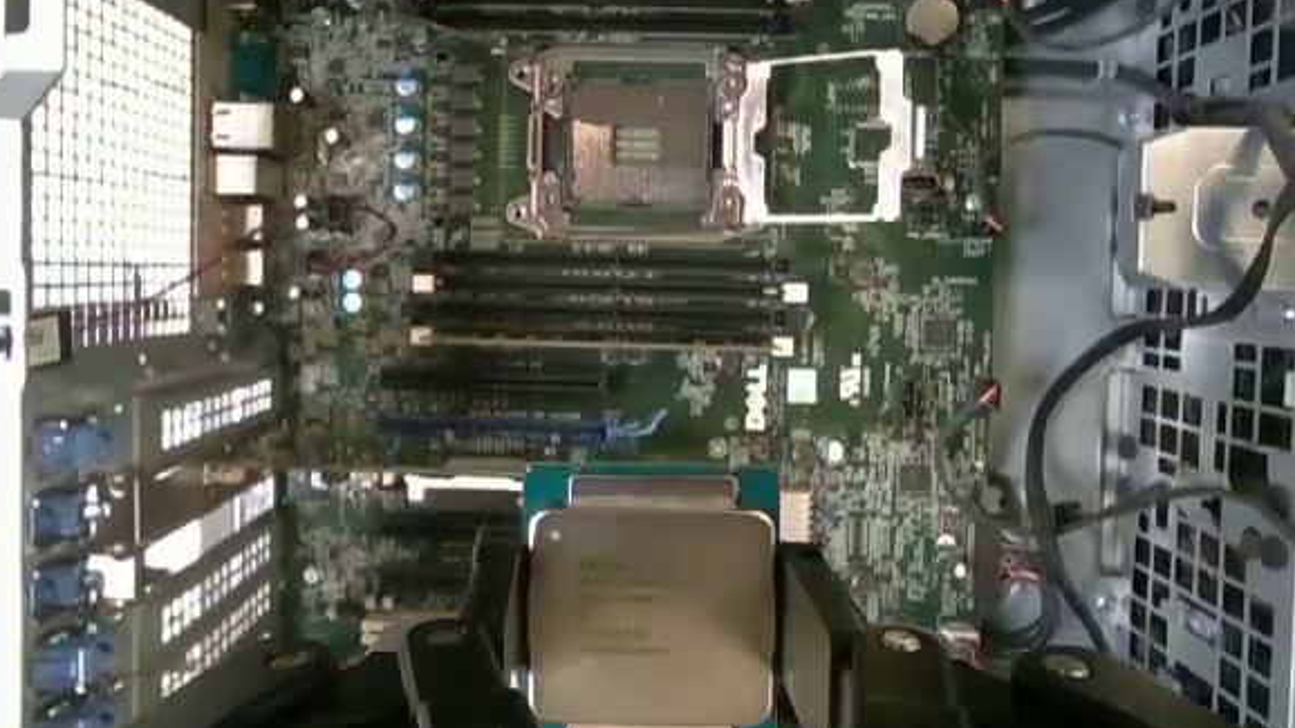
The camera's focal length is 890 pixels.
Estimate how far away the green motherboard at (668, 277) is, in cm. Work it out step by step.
Physical span ≈ 28.5 cm
Edges: (283, 277), (991, 277)
Span in pixels = 991 − 283 = 708 px
Depth = focal length × physical span / span in pixels = 890 × 28.5 / 708 = 35.8 cm
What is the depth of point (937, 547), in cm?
35.8
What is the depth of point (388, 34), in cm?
35.8
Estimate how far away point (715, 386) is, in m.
0.358
